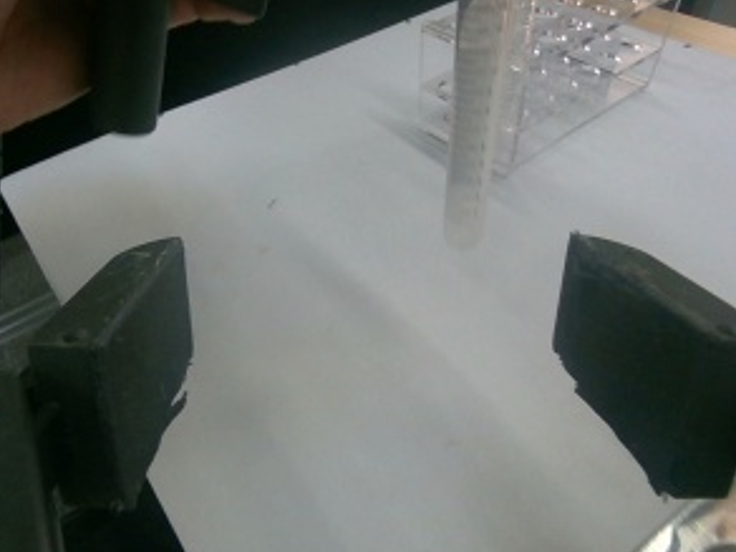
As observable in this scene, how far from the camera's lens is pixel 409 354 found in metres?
0.255

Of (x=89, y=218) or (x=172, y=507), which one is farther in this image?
(x=89, y=218)

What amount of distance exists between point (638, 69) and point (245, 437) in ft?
1.264

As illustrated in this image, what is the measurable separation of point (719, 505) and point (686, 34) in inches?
20.10

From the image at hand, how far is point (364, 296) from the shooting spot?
280mm

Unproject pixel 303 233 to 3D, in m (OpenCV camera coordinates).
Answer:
(-0.037, -0.025, 0.314)

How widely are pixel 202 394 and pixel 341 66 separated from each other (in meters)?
0.314

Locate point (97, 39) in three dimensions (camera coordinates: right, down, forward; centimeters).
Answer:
(-9.7, -8.5, 18.9)

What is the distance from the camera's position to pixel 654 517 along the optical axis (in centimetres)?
20.2

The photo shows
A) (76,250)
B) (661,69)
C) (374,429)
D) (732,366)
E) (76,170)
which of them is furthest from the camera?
(661,69)

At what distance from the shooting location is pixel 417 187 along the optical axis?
339 mm

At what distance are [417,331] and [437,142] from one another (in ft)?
0.527

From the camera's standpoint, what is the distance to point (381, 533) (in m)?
0.200

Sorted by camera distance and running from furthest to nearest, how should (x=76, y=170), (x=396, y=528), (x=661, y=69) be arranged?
(x=661, y=69), (x=76, y=170), (x=396, y=528)

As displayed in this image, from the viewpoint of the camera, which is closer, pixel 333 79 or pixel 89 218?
pixel 89 218

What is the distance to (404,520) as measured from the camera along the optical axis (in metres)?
0.204

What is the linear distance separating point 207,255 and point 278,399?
105 millimetres

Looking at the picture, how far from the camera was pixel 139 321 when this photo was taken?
79 millimetres

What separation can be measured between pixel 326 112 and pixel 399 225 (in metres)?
0.137

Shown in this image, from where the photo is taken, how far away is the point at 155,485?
0.214 meters

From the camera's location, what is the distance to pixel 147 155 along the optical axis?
37.5 centimetres

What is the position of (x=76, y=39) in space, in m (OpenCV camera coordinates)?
(-0.105, -0.085, 0.190)
